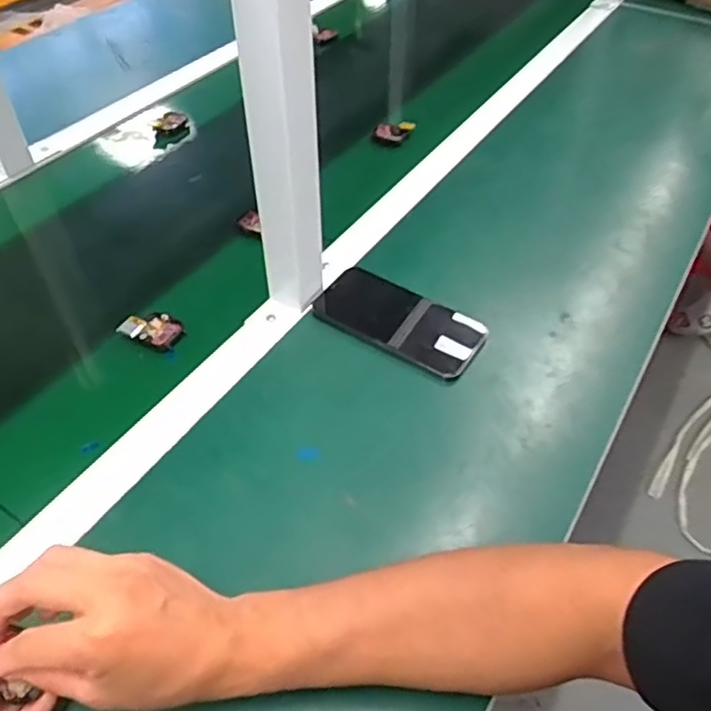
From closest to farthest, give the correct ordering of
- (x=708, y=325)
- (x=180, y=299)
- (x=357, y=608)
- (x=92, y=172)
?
(x=357, y=608)
(x=180, y=299)
(x=92, y=172)
(x=708, y=325)

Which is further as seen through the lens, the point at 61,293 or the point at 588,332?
the point at 61,293

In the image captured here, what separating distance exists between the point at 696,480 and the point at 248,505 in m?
1.047

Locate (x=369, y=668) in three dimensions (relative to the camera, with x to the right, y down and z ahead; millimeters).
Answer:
(8, 181, 369)

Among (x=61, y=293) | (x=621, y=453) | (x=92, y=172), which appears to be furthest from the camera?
(x=621, y=453)

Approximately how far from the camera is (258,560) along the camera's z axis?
46.8 cm

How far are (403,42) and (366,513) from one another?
1132mm

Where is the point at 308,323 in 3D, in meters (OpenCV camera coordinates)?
(-0.044, -0.030, 0.606)

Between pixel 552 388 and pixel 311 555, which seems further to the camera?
pixel 552 388

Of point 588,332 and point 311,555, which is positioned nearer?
point 311,555

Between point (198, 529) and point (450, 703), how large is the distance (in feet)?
0.701

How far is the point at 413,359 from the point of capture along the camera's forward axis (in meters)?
0.574

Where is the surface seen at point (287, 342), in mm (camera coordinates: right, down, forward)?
(-63, -12, 585)

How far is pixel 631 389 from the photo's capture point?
21.78 inches

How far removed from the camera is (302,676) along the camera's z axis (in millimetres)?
365

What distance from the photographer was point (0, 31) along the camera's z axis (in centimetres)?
234.0

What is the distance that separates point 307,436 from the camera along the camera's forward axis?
0.513 m

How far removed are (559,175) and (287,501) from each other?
546 mm

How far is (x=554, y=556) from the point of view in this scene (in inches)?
14.95

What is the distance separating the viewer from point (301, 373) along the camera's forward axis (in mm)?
556

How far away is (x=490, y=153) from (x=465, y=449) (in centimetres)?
42.7

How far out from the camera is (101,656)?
0.318 m

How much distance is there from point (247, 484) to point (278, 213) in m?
0.227
